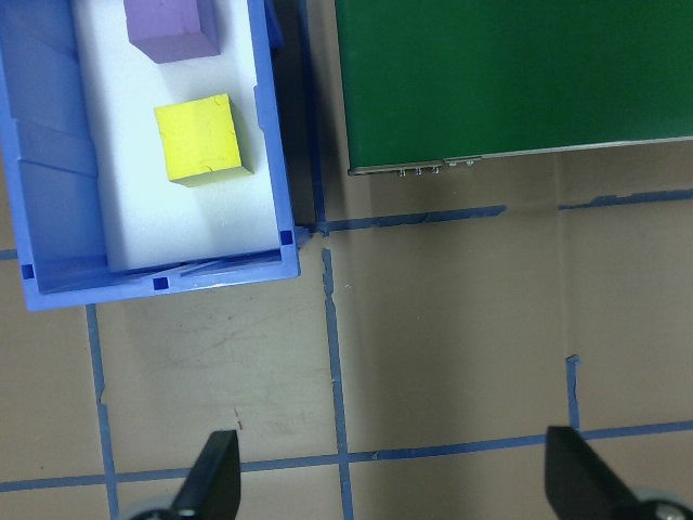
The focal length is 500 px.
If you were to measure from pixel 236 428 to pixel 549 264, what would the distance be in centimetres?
35.6

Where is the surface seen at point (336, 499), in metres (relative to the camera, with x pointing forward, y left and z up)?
(0.516, 0.015, -0.247)

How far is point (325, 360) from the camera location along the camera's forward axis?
1.663 feet

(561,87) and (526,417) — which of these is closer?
(561,87)

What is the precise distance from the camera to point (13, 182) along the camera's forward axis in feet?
1.189

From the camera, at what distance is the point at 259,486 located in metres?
0.516

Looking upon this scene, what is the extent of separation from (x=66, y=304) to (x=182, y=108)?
0.177m

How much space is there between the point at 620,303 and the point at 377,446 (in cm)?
28.4

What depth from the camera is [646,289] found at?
499 millimetres

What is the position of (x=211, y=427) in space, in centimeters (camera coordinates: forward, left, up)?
(51.2, 14.2, -17.1)

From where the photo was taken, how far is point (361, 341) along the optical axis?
1.657 ft

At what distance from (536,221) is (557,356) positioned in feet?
0.453

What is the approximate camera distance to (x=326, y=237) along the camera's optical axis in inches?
19.62

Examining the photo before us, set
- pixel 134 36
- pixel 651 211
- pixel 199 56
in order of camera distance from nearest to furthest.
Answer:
pixel 134 36 → pixel 199 56 → pixel 651 211

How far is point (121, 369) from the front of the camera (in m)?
0.509

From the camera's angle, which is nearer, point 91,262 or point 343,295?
point 91,262

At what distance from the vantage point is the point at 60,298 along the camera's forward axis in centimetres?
36.8

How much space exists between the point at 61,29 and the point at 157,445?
0.404m

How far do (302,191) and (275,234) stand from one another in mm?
54

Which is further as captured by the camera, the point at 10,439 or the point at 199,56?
the point at 10,439

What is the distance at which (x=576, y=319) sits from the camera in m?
0.502

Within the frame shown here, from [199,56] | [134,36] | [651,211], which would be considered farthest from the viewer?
[651,211]

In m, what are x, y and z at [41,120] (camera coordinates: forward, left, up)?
(0.396, 0.245, 0.111)
